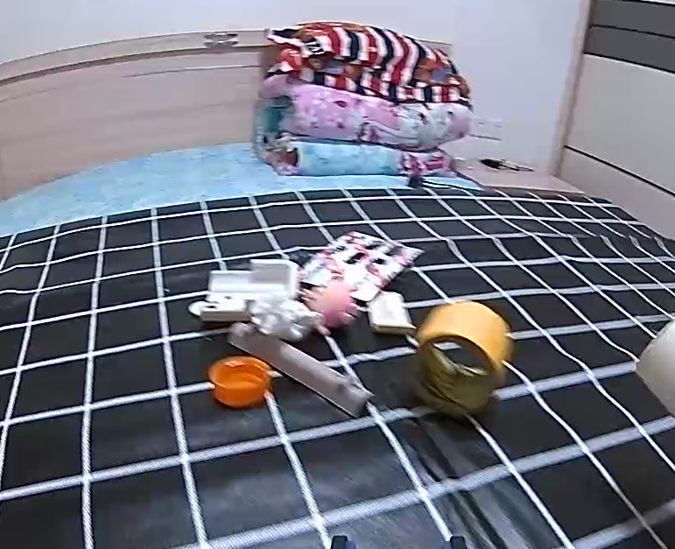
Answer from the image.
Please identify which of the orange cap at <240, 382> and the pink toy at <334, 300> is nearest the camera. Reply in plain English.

Looking at the orange cap at <240, 382> and the pink toy at <334, 300>, the camera sits closer to the orange cap.

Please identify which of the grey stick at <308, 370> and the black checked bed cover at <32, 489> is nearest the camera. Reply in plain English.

Looking at the grey stick at <308, 370> and the black checked bed cover at <32, 489>, the camera sits closer to the black checked bed cover.

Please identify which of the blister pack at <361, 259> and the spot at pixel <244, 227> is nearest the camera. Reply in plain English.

Looking at the blister pack at <361, 259> and the spot at pixel <244, 227>, the camera sits closer to the blister pack at <361, 259>.

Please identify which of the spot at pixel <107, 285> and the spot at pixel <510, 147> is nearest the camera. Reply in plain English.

Looking at the spot at pixel <107, 285> and the spot at pixel <510, 147>, the camera sits closer to the spot at pixel <107, 285>.

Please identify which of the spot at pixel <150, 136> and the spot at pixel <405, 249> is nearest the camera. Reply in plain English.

Looking at the spot at pixel <150, 136> and the spot at pixel <405, 249>, the camera sits closer to the spot at pixel <405, 249>.

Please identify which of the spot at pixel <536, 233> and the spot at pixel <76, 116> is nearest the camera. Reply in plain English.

Looking at the spot at pixel <536, 233> and the spot at pixel <76, 116>, the camera sits closer to the spot at pixel <536, 233>.

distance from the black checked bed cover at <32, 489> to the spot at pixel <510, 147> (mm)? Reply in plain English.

The Euclidean distance from the black checked bed cover at <32, 489> to the spot at pixel <510, 147> measures 2441 millimetres.

